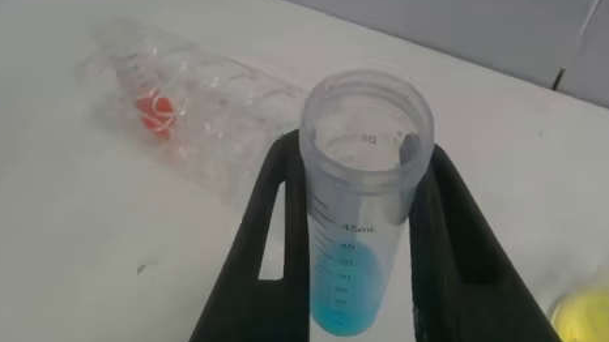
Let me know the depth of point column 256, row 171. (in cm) 36.2 centimeters
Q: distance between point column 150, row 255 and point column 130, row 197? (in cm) 6.5 centimeters
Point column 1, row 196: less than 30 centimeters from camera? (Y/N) N
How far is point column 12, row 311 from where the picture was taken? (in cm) 32.9 centimeters
